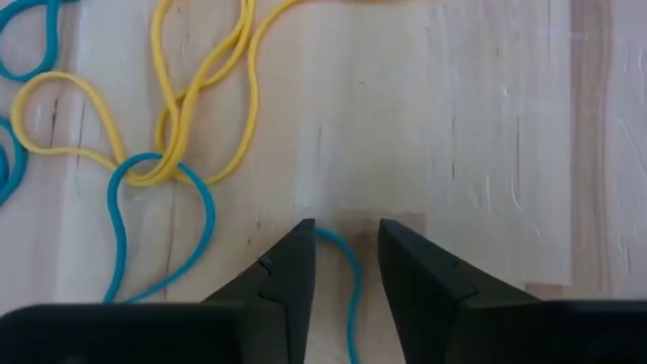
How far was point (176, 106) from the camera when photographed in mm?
96

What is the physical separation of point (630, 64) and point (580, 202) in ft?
0.12

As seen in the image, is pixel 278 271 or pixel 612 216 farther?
pixel 612 216

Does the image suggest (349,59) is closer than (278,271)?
No

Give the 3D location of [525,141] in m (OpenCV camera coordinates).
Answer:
(0.053, -0.010, 0.085)

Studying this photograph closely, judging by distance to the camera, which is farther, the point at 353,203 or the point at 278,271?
the point at 353,203

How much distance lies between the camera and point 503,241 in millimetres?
85

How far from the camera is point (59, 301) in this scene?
101mm

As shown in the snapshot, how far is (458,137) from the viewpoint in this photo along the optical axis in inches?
3.43

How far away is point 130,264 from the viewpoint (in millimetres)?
96

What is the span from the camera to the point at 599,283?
0.08m

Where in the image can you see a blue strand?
(356, 275)

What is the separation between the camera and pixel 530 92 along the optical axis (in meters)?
0.09

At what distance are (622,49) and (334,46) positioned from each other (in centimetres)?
7.3

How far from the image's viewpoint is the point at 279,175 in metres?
0.09

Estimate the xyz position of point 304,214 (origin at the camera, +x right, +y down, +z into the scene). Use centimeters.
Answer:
(-0.5, 1.0, 9.2)

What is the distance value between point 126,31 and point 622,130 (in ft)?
0.46
